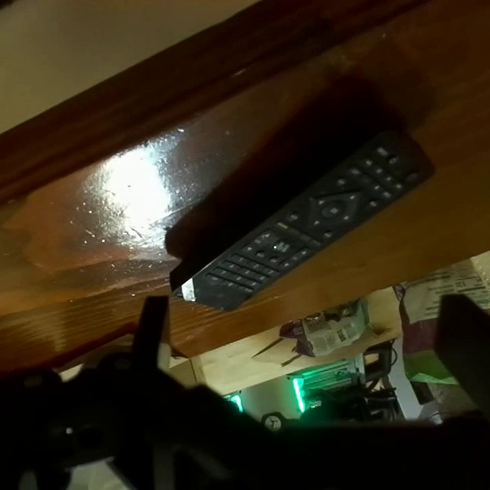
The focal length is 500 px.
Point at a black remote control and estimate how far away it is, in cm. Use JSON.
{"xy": [298, 224], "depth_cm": 27.6}
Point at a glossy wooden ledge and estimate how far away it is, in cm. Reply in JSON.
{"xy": [60, 258], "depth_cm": 30.0}
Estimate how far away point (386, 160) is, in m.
0.25
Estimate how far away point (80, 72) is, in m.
0.47
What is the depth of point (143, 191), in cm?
26.7
